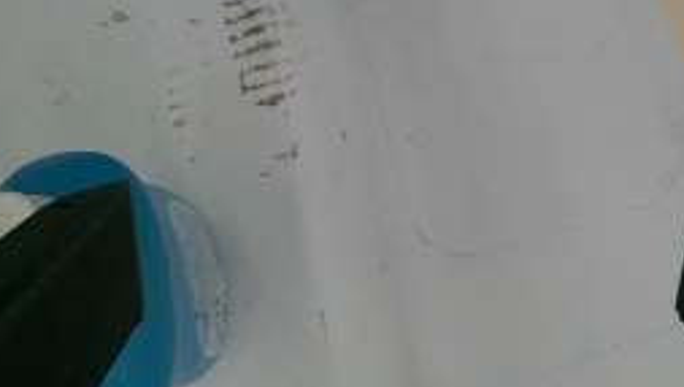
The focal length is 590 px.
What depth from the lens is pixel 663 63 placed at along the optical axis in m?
0.368

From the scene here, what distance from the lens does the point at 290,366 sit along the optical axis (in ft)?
1.061

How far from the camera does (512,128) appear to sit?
1.161 feet

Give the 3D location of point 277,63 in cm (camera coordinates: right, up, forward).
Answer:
(-3.8, 7.8, 34.9)

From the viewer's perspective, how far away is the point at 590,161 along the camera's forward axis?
354 millimetres

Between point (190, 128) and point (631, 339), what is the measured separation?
28.3cm

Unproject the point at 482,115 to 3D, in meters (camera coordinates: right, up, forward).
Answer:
(0.086, 0.048, 0.354)

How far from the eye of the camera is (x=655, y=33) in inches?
14.63

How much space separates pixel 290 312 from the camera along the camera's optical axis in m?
0.328

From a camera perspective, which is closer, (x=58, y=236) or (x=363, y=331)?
(x=58, y=236)

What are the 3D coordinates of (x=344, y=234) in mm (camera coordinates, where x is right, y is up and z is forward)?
(2, -23, 337)

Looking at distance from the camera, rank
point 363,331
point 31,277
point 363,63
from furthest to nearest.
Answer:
1. point 363,63
2. point 363,331
3. point 31,277

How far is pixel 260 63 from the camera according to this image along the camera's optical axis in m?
0.348

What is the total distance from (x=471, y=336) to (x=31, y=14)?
0.316 metres

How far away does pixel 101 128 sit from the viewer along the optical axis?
13.23 inches

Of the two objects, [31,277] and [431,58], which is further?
[431,58]

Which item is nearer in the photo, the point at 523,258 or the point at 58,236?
the point at 58,236

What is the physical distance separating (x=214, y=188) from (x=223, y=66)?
2.87 inches

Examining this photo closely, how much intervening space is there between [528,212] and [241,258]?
0.553ft

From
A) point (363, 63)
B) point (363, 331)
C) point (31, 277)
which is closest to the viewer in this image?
point (31, 277)

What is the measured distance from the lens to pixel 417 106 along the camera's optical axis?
0.352 m

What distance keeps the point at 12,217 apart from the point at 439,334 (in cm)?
25.4

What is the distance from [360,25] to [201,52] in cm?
9.7
